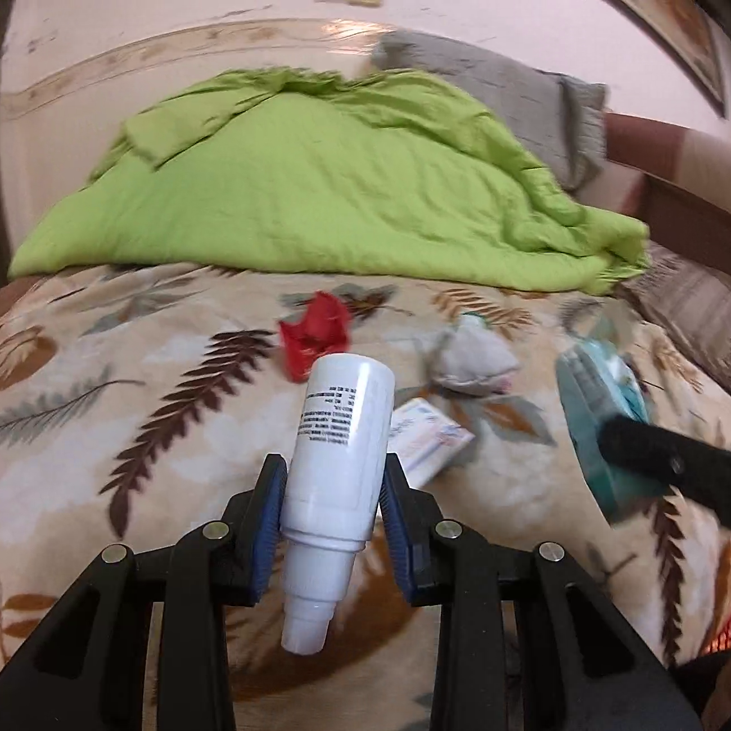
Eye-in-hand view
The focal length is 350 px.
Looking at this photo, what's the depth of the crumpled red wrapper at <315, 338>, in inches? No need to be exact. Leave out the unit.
11
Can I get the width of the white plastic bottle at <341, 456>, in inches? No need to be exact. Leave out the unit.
1
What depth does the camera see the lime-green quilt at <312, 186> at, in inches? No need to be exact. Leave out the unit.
19
